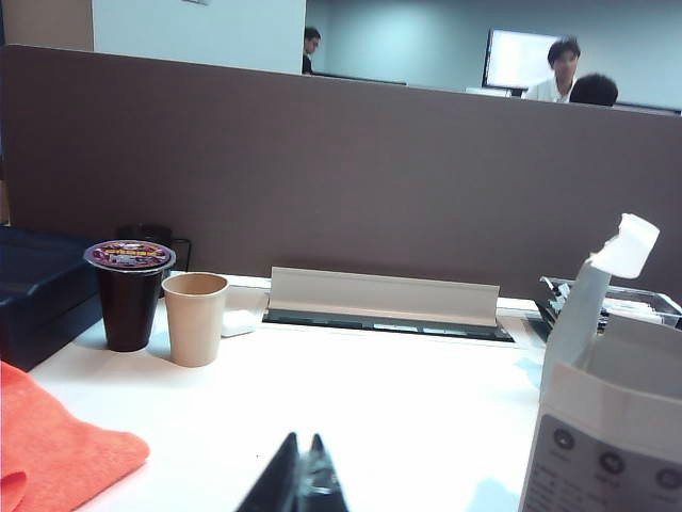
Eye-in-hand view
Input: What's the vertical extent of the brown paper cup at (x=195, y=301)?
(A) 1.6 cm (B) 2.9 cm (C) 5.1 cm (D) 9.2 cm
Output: D
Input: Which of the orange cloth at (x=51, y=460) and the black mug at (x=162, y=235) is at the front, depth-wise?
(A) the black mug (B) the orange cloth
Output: B
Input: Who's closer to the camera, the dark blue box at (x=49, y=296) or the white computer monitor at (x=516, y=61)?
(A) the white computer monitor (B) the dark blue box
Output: B
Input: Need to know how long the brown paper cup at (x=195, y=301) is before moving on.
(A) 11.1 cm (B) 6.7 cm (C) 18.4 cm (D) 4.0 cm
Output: A
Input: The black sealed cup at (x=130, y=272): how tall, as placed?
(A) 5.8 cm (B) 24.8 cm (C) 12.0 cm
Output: C
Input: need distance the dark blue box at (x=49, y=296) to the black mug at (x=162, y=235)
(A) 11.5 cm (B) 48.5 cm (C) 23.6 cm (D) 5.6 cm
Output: C
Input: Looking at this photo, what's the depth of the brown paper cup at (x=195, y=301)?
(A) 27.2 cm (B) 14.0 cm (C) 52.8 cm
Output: C
